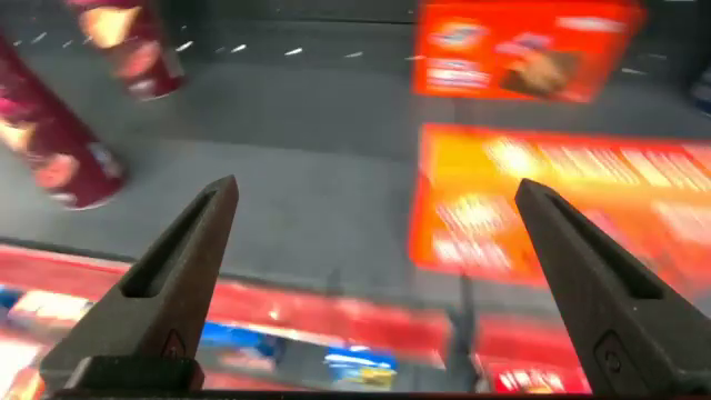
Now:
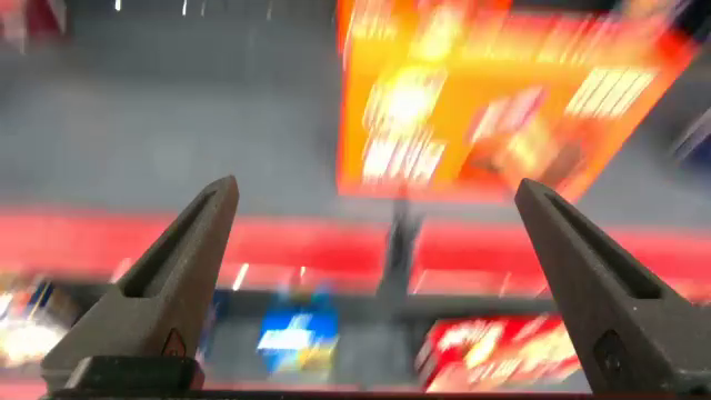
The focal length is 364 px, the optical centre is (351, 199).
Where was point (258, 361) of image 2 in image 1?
[323, 368]
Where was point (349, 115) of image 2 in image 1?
[425, 214]
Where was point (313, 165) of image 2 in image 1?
[387, 236]
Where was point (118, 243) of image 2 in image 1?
[218, 298]
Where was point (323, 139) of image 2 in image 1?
[398, 207]
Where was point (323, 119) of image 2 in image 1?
[399, 183]
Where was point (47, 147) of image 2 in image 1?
[164, 201]
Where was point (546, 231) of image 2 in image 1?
on the gripper
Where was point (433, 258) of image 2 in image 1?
[499, 344]
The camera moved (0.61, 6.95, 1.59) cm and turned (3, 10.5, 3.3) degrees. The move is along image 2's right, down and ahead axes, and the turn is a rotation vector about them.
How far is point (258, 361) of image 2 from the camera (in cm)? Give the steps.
Match in image 1: (323, 368)
Lens distortion: small
With the camera's turn undone = (323, 368) rotated by (-3, -10.5, -3.3) degrees = (264, 401)
Parallax in y = 401 - 361 = 40 px
Pixels from centre = 401 - 199 = 202 px
Depth = (focal length * move down - pixels from centre * move ahead) / parallax = (364 * 6.95 - 202 * 1.59) / 40 = (2529.8 - 321.18) / 40 = 2208.62 / 40 = 55.2 cm
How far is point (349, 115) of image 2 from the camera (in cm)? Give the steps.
Match in image 1: (425, 214)
Lens distortion: small
With the camera's turn undone = (425, 214) rotated by (-3, -10.5, -3.3) degrees = (359, 230)
Parallax in y = 230 - 115 = 115 px
Pixels from centre = 230 - 199 = 31 px
Depth = (focal length * move down - pixels from centre * move ahead) / parallax = (364 * 6.95 - 31 * 1.59) / 115 = (2529.8 - 49.29) / 115 = 2480.51 / 115 = 21.6 cm
